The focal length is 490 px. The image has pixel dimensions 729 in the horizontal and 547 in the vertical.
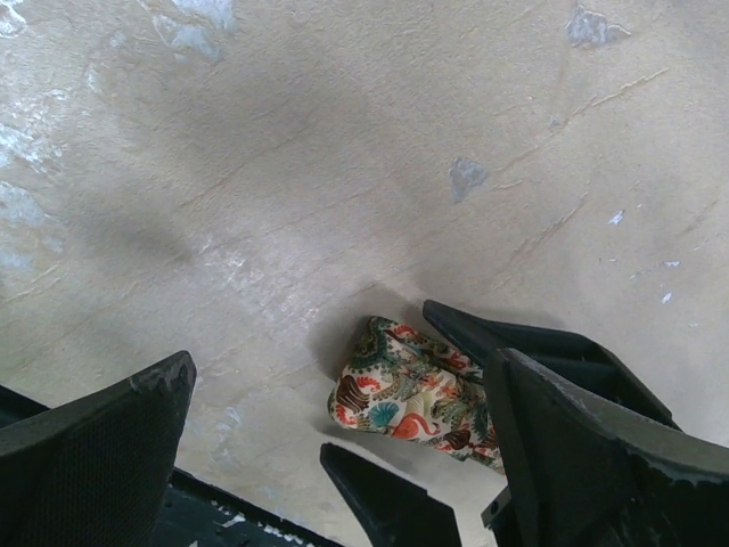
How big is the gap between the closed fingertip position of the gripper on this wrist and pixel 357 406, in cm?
5.1

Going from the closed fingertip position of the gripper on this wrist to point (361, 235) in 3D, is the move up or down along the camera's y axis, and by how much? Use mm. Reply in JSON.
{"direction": "up", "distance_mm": 41}

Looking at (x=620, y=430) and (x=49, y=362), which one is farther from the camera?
(x=49, y=362)

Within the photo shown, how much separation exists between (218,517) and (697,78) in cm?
29.5

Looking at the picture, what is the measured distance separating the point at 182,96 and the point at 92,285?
2.88 inches

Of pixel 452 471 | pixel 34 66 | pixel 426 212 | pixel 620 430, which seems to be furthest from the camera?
pixel 452 471

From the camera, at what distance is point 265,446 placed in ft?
0.754

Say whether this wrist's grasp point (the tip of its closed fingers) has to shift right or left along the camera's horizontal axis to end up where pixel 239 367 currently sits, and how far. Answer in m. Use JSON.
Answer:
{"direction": "left", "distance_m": 0.047}

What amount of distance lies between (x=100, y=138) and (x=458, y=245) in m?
0.136

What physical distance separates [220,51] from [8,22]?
5.5 centimetres

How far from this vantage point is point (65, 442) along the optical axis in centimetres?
8.6

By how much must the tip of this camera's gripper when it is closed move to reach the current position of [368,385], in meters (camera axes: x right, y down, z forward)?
(0.006, 0.017, 0.043)

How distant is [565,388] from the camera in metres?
0.110

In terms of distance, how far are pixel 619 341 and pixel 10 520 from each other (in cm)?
27.4

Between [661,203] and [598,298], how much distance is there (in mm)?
54

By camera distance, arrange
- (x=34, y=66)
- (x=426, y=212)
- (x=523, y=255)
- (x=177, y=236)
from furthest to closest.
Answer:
1. (x=523, y=255)
2. (x=426, y=212)
3. (x=177, y=236)
4. (x=34, y=66)

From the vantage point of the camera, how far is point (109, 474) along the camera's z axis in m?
0.101

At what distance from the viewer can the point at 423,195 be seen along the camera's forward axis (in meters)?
0.192

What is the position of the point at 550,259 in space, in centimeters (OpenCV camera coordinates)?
(8.7, -0.7, 22.6)

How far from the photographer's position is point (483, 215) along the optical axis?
204 millimetres

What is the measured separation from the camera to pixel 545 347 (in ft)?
0.683

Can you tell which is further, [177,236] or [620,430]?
[177,236]

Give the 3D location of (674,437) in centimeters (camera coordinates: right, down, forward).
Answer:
(5.4, 2.8, 8.3)

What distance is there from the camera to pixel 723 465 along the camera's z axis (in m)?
0.063

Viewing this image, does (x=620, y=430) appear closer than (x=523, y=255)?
Yes

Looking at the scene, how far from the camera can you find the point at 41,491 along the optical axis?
8.0 centimetres

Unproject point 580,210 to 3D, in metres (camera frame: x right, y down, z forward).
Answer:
(0.097, -0.028, 0.217)
